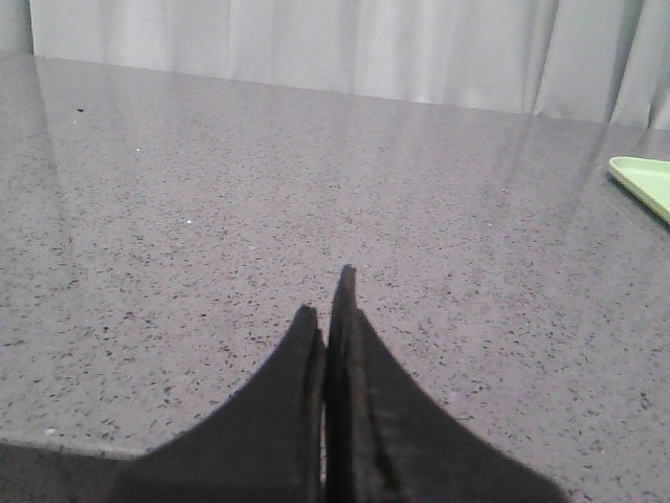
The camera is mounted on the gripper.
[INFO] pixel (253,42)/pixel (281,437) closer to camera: Pixel (281,437)
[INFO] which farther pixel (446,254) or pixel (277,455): Pixel (446,254)
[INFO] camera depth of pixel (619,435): 20.5 cm
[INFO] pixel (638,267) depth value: 33.7 cm
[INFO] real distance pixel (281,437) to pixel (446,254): 27.5 cm
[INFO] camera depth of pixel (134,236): 31.2 cm
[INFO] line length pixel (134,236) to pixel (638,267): 32.0 cm
